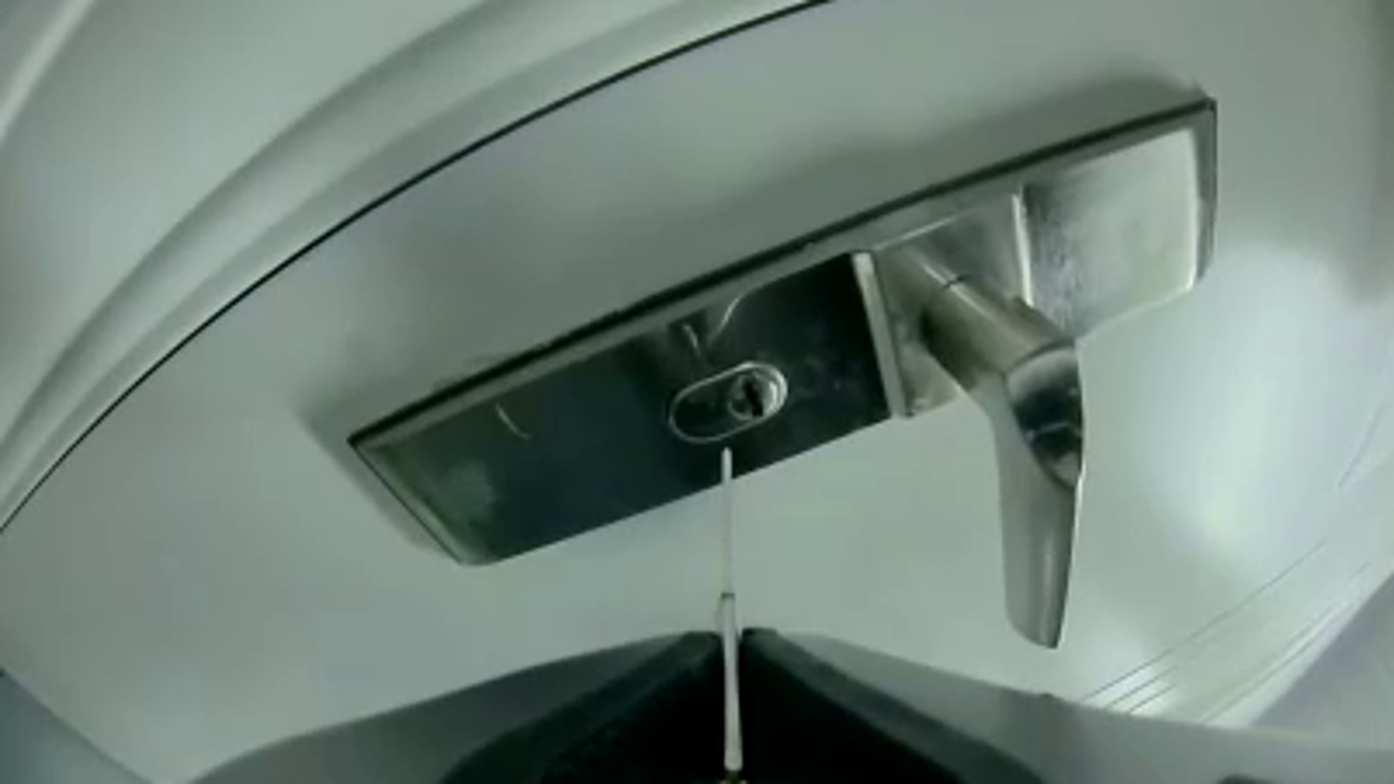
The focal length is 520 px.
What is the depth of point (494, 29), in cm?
11.4
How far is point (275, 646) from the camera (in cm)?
23.0
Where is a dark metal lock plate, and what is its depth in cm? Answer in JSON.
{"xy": [535, 452], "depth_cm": 16.9}
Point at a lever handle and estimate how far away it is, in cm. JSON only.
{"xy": [1028, 449], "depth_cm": 12.2}
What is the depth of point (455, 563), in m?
0.21
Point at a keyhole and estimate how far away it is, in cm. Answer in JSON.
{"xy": [723, 400], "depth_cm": 16.5}
